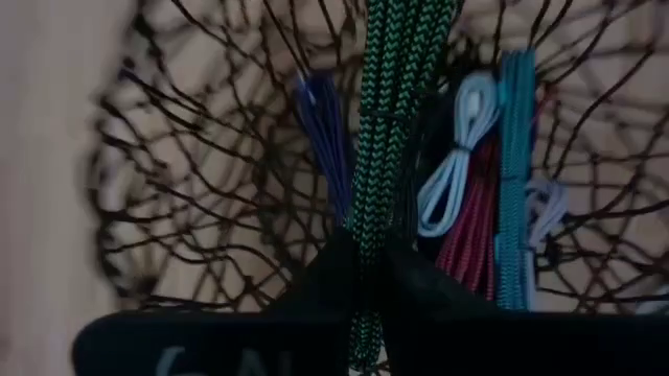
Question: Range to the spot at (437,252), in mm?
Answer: 221

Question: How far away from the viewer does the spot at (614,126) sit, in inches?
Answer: 9.0

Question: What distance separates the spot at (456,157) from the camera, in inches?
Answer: 8.4

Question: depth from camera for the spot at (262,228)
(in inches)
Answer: 9.9

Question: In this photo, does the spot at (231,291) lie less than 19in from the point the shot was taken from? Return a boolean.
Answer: true

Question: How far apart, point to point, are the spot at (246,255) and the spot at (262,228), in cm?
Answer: 2.4

